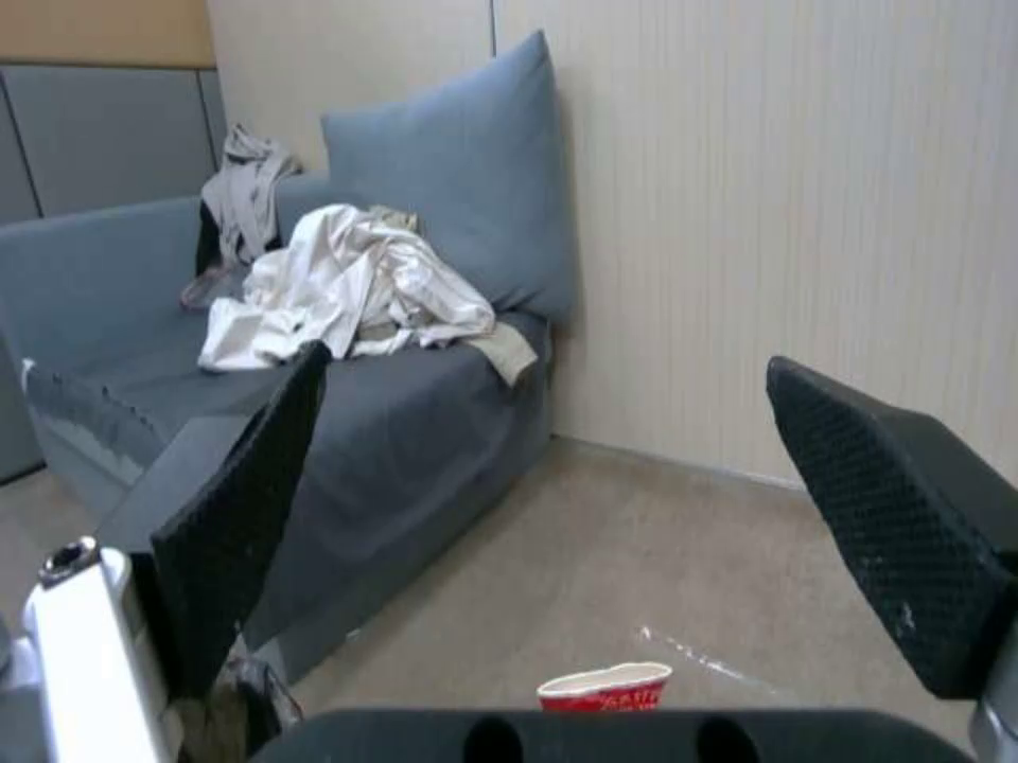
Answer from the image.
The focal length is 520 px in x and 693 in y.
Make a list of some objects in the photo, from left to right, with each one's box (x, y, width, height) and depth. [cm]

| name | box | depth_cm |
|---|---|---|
| gray sofa | [0, 34, 574, 646] | 83.0 |
| white cloth | [198, 205, 297, 166] | 100.3 |
| gray cloth | [201, 124, 99, 146] | 154.4 |
| blue-gray pillow | [322, 32, 253, 289] | 103.9 |
| red paper cup | [537, 662, 135, 50] | 58.4 |

